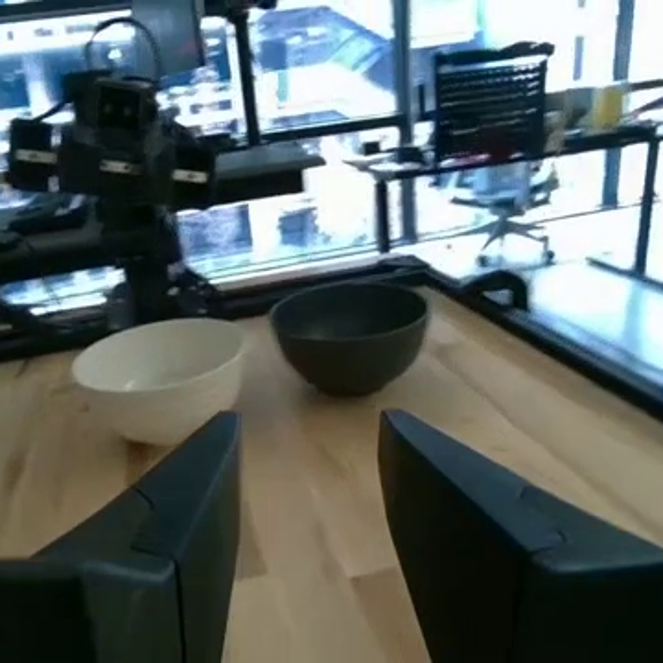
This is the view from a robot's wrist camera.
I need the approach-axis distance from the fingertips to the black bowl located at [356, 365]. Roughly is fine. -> 37 cm.
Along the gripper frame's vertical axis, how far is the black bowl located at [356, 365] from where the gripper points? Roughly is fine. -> Down by 15 cm.
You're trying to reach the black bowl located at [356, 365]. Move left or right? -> Right.
